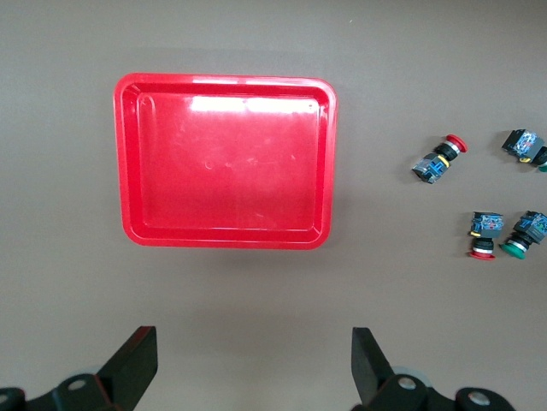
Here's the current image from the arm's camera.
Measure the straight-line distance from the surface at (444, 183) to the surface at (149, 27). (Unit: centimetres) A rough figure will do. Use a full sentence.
The direct distance between the surface at (444, 183) and the surface at (149, 27) works out to 53 cm.
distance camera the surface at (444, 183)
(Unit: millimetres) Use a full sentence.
The camera sees the surface at (444, 183) at a depth of 548 mm.
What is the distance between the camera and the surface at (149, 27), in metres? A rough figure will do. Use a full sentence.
Looking through the camera, the surface at (149, 27) is about 0.49 m away.
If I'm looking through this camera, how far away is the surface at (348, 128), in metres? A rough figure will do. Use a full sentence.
The camera sees the surface at (348, 128) at a depth of 0.53 m.
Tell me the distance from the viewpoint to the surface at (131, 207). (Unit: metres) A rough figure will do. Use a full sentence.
The surface at (131, 207) lies at roughly 0.52 m from the camera.
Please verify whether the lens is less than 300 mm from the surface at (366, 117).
No.
